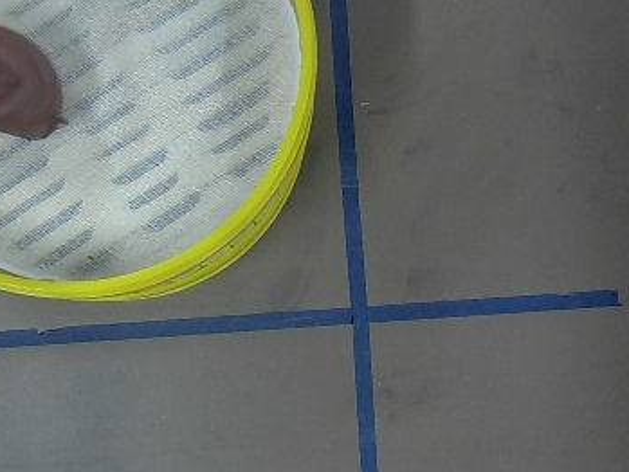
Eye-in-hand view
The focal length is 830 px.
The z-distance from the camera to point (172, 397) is 0.485m.
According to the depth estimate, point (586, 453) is 0.490m from the camera.
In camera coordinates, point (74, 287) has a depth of 0.363m.
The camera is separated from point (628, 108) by 0.499m.
